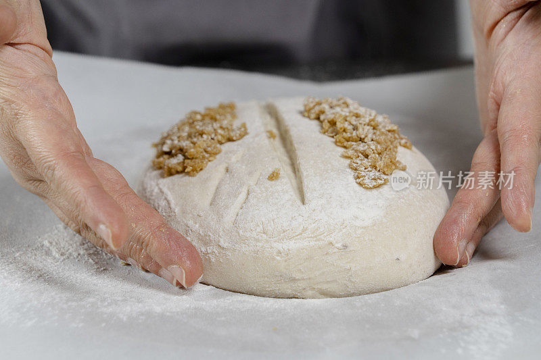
The longest visible dimension of the bread dough near (299, 214) is 19.4cm.
The real-world width of the crushed grain cluster near (360, 138) is close to 4.0cm.
Seen from the camera, the crushed grain cluster near (360, 138) lies at a depth of 53.5cm.
